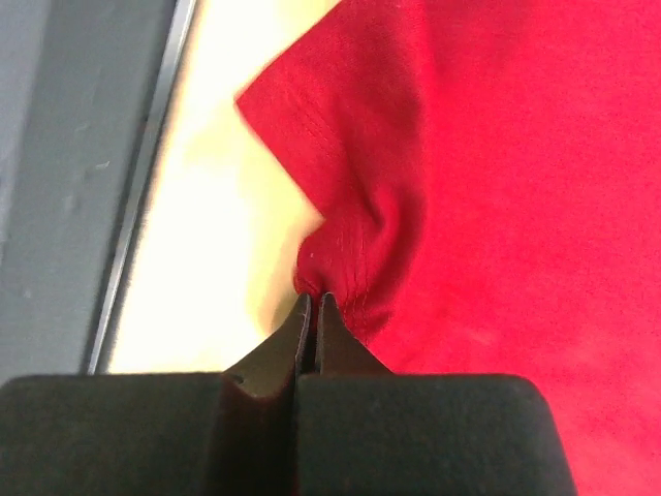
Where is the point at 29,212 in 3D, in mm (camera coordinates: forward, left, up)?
(166, 126, 16)

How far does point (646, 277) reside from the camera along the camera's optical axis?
17.8 cm

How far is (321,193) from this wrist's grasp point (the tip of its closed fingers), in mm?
47

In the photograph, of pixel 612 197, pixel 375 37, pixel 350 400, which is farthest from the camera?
pixel 612 197

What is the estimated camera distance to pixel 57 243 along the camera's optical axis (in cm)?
17.0

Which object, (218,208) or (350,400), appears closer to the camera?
(350,400)

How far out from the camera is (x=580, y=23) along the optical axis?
148 millimetres

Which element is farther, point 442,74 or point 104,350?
point 104,350

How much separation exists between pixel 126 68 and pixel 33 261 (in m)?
0.091

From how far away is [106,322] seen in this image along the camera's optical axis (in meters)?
0.181

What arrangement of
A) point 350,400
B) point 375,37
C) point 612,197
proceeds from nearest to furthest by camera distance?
point 350,400 < point 375,37 < point 612,197

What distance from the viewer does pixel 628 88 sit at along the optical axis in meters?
0.155

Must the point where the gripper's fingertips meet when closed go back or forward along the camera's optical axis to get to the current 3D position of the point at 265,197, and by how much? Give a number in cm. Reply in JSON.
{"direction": "forward", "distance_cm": 2.0}

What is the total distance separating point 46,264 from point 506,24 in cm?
20.8

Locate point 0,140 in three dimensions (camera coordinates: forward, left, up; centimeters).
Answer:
(15.7, 13.1, 4.3)

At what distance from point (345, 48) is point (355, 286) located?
0.091 m

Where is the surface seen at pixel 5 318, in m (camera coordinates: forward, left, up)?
(0.178, 0.146, -0.031)

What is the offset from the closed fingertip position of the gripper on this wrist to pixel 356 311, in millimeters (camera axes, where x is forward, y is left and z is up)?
(18, -16, -6)

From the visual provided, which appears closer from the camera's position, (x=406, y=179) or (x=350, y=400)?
(x=350, y=400)

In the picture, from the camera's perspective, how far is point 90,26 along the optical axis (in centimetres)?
14.8

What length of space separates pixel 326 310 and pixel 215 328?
79 mm

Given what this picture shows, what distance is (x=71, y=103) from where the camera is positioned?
15.5 centimetres

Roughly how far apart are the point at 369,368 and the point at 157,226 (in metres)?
0.125

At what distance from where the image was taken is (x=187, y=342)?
0.186 meters

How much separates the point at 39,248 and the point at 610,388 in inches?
10.56

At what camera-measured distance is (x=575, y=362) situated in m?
0.188

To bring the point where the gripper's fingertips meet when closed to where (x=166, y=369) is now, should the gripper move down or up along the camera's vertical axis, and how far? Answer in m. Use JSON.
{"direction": "down", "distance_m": 0.036}
